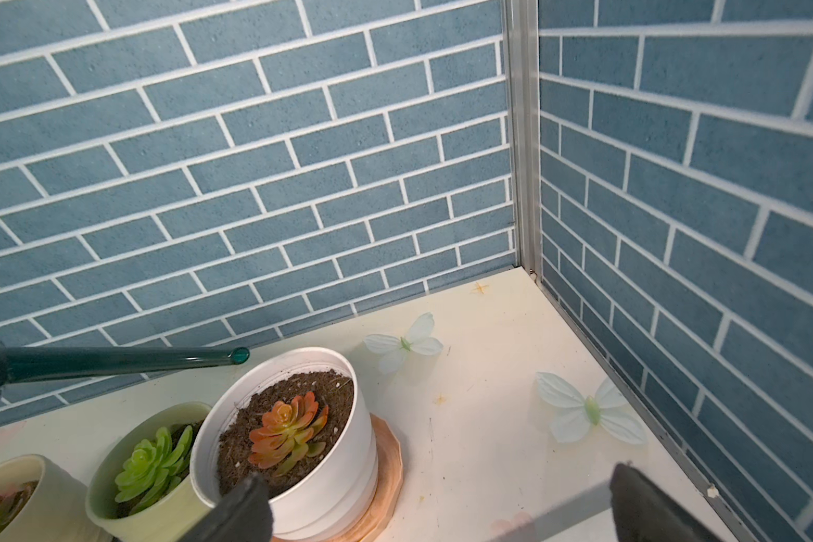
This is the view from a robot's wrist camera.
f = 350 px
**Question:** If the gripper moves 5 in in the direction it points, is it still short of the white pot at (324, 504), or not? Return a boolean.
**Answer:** false

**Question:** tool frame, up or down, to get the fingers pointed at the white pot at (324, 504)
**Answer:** It's down in the gripper's frame.

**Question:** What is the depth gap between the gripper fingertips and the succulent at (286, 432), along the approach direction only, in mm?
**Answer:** About 136 mm, forward only.

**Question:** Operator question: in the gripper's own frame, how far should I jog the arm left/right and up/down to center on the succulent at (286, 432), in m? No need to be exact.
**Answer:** It's 0.12 m left and 0.13 m down in the gripper's frame.

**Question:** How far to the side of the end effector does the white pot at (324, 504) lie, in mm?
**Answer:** 80 mm left.

